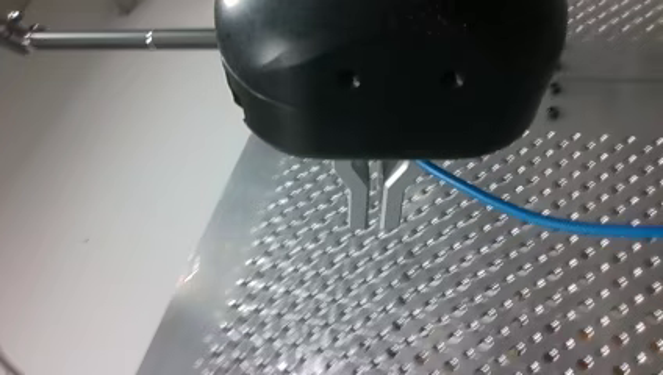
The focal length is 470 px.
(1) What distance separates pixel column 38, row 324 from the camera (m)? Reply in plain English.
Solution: From the lens, pixel column 38, row 324 is about 1.270 meters away.
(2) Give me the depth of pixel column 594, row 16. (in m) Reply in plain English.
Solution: Pixel column 594, row 16 appears at a camera distance of 0.468 meters.
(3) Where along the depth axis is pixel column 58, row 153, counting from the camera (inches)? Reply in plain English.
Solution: Relative to the camera, pixel column 58, row 153 sits at a depth of 64.8 inches.
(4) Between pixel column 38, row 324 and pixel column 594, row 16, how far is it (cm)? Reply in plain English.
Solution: The actual distance between pixel column 594, row 16 and pixel column 38, row 324 is close to 141.6 centimeters.
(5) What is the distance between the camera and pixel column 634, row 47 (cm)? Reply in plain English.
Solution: The depth of pixel column 634, row 47 is 43.4 centimeters.
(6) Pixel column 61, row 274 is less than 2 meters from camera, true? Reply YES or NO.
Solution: YES
